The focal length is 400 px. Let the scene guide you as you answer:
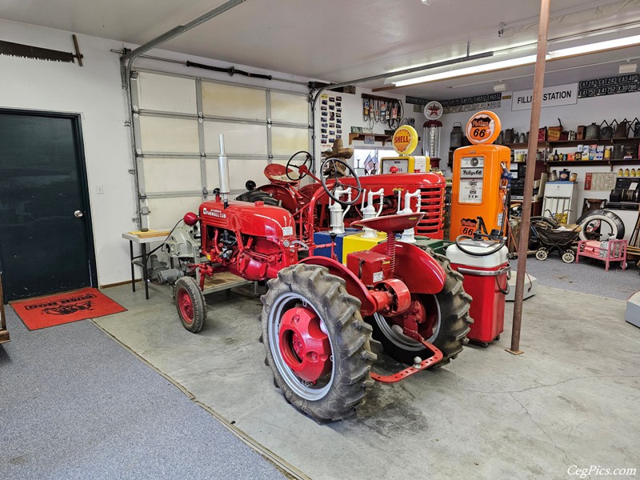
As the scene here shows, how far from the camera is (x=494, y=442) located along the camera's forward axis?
2.06 m

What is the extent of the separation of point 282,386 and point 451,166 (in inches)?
327

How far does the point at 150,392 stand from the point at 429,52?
5.37m

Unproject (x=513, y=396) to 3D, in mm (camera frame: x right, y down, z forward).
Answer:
(1191, 964, 2492)

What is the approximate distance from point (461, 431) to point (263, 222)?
220cm

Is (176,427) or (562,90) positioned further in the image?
(562,90)

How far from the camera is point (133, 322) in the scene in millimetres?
3791

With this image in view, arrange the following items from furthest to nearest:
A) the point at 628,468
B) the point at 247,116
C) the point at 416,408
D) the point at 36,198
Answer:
the point at 247,116, the point at 36,198, the point at 416,408, the point at 628,468

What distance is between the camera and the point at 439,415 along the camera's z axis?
229cm

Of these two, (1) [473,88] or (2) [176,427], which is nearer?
(2) [176,427]

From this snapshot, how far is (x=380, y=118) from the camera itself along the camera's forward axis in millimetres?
8250

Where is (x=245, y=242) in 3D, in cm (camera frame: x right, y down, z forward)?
(-71, 3, 385)

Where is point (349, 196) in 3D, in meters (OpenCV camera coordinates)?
(0.35, -0.53, 4.90)

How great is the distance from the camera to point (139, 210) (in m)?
5.11

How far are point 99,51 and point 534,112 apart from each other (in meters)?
4.64

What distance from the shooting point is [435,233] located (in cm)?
482

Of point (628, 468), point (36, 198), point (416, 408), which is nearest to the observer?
point (628, 468)

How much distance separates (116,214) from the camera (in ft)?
16.3

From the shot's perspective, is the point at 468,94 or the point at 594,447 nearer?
the point at 594,447

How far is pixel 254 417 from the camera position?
90.0 inches

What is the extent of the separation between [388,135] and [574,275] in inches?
174

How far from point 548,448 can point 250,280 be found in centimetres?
272

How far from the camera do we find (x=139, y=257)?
5.03 m
